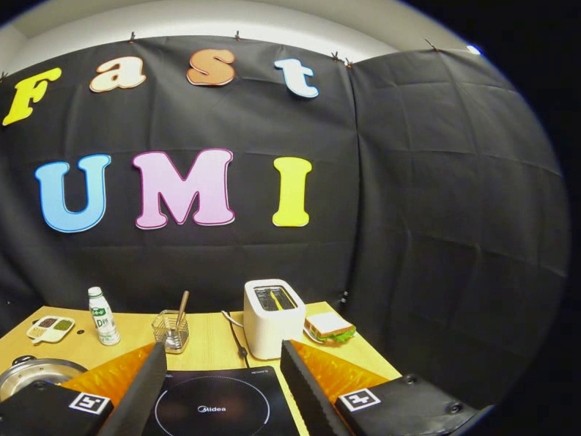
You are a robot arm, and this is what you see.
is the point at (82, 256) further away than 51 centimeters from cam yes
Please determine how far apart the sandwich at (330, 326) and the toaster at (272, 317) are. 23 centimeters
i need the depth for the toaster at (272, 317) 49 centimeters
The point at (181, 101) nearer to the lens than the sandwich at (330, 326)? no
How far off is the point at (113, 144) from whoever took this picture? 67 centimeters
